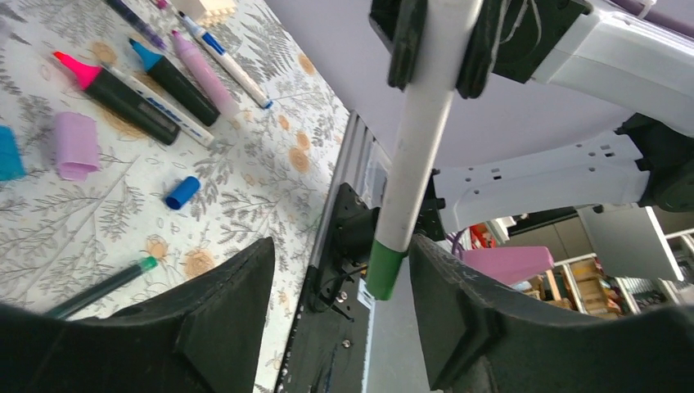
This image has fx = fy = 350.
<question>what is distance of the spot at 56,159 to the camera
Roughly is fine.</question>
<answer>roughly 23 cm</answer>
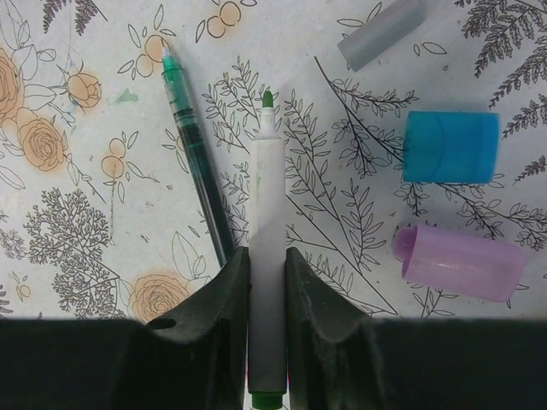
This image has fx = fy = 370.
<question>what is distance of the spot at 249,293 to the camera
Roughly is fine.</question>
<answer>roughly 12 cm</answer>
